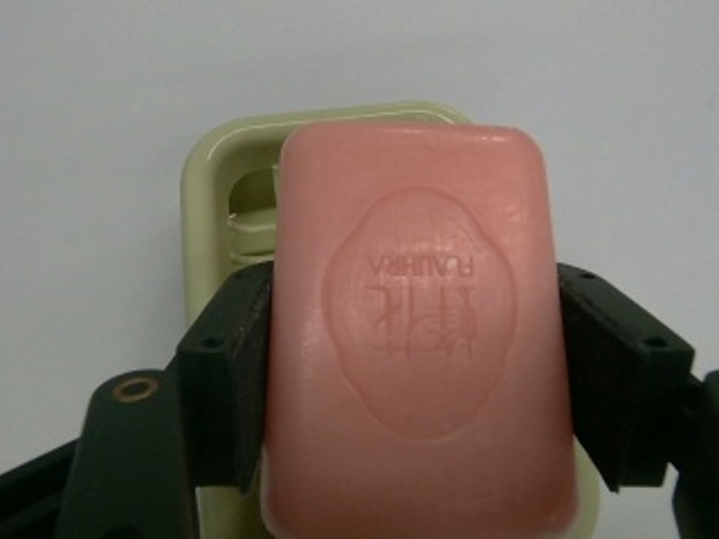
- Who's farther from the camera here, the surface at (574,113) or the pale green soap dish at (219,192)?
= surface at (574,113)
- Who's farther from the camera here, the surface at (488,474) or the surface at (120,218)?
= surface at (120,218)
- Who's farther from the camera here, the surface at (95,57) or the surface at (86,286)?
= surface at (95,57)
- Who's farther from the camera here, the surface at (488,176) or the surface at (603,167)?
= surface at (603,167)
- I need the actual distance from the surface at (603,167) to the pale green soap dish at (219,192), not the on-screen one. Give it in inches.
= 5.3
